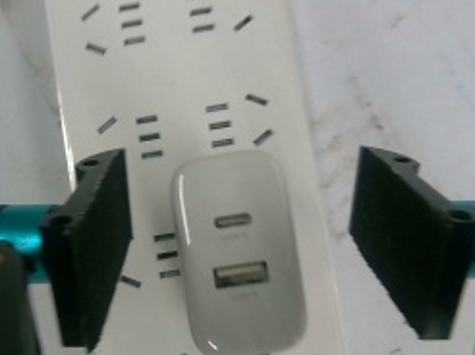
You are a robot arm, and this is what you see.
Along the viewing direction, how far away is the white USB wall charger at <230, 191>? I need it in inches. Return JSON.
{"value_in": 5.3}

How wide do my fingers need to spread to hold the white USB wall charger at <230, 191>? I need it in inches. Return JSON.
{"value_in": 1.4}

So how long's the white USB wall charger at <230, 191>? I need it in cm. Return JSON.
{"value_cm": 6.4}

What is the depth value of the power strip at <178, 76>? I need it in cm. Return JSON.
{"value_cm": 14.1}

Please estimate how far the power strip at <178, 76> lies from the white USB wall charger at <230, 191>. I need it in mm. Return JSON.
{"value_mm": 43}

